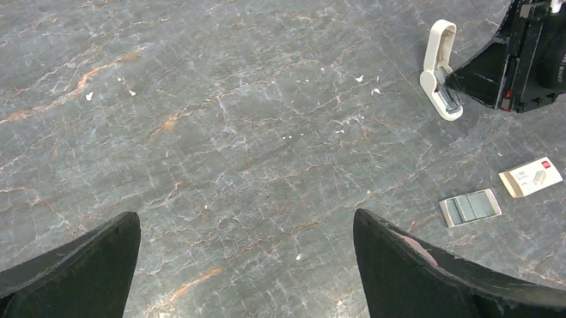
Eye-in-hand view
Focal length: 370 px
The separation between the fingertips and the cream staple box at (536, 175) measures sixteen inches.
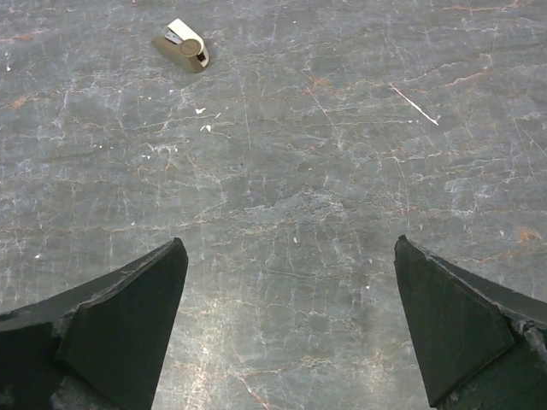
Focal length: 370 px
The separation between the fingertips and the stapler at (180, 44) measures fourteen inches.
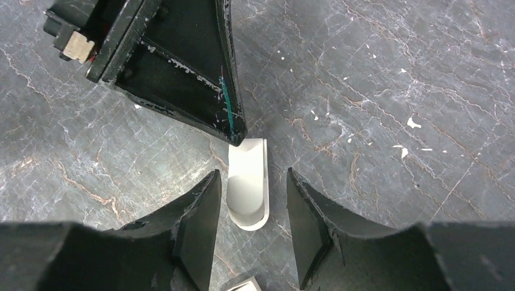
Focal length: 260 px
The separation between the fingertips and the small pale scrap at (78, 50) measures four inches.
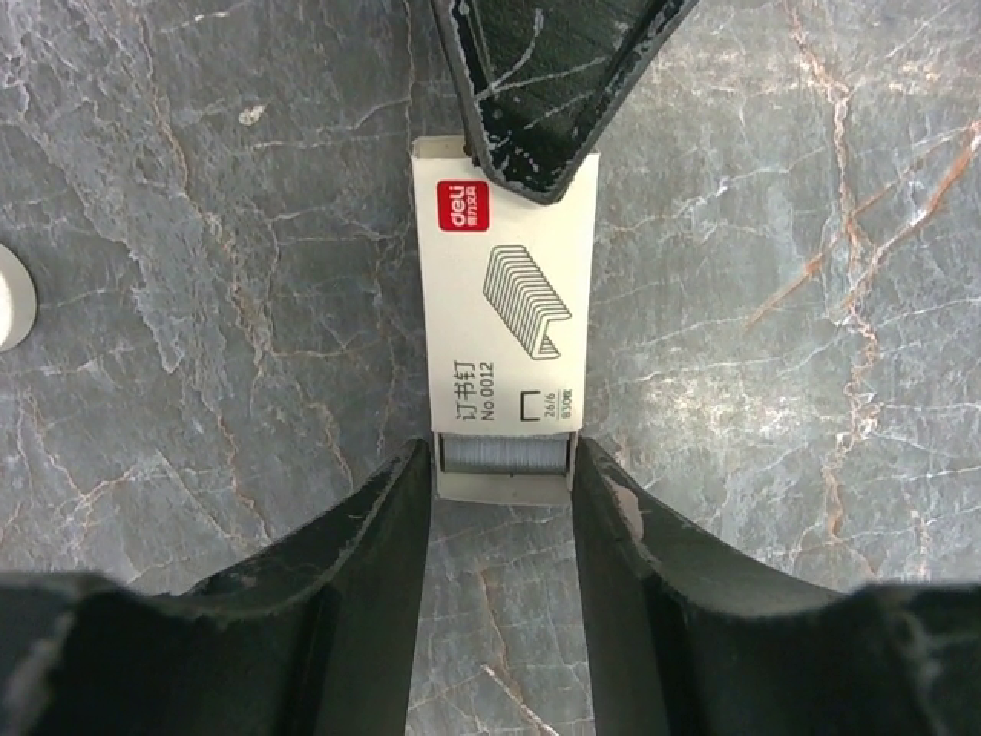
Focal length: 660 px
The separation between the fingertips and the cream staple box at (503, 246) measures two inches.
